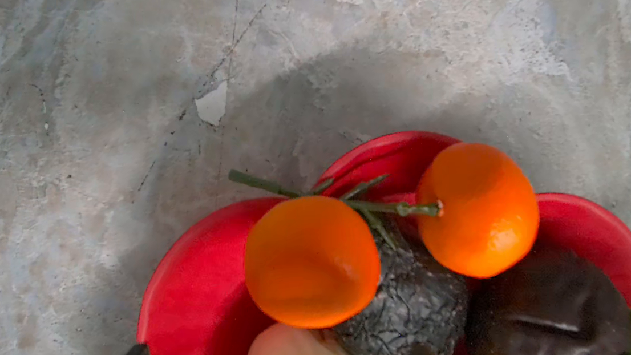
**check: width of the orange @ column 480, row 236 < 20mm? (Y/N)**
N

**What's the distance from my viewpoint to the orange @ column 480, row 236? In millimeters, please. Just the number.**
123

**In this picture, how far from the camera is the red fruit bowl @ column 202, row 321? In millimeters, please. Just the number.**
158

